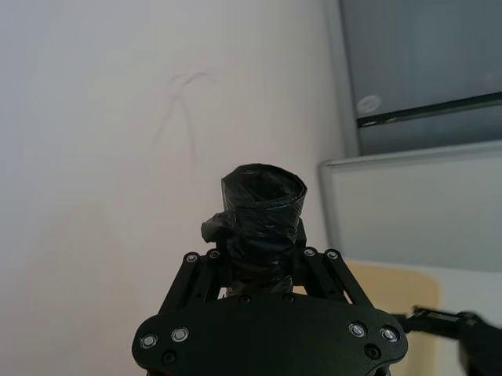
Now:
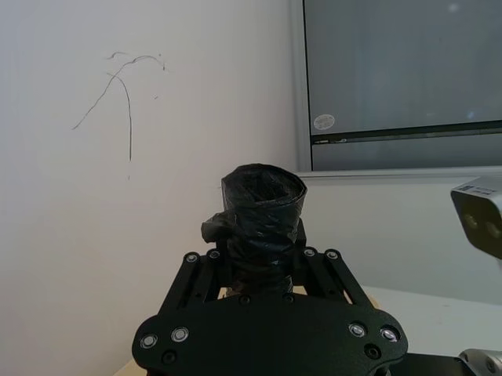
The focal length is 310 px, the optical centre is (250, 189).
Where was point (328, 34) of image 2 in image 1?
[366, 12]
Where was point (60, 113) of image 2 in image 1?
[137, 136]
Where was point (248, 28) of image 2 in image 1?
[285, 25]
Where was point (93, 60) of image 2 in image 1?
[157, 87]
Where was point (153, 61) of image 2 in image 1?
[204, 77]
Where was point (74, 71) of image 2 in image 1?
[144, 100]
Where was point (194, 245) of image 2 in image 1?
hidden
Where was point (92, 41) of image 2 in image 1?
[154, 71]
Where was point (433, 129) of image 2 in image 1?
[491, 98]
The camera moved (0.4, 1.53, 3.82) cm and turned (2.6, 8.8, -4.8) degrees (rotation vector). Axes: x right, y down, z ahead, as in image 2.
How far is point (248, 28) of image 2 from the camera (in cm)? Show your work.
Same point in image 1: (285, 25)
Lens distortion: small
With the camera's turn undone = (285, 25) rotated by (-2.6, -8.8, 4.8) degrees = (250, 45)
Shift in y = 45 − 28 = 17 px
Pixels from centre = 45 − 189 = -144 px
Depth = (focal length × move down − pixels from centre × move ahead) ÷ shift = (310 × 1.53 − (-144) × 3.82) ÷ 17 = (474.3 − (-550.08)) ÷ 17 = 1024.38 ÷ 17 = 60.3 cm
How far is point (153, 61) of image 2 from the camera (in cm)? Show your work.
Same point in image 1: (204, 77)
Lens distortion: small
With the camera's turn undone = (204, 77) rotated by (-2.6, -8.8, 4.8) degrees = (164, 84)
Shift in y = 84 − 61 = 23 px
Pixels from centre = 84 − 189 = -105 px
Depth = (focal length × move down − pixels from centre × move ahead) ÷ shift = (310 × 1.53 − (-105) × 3.82) ÷ 23 = (474.3 − (-401.1)) ÷ 23 = 875.4 ÷ 23 = 38.1 cm
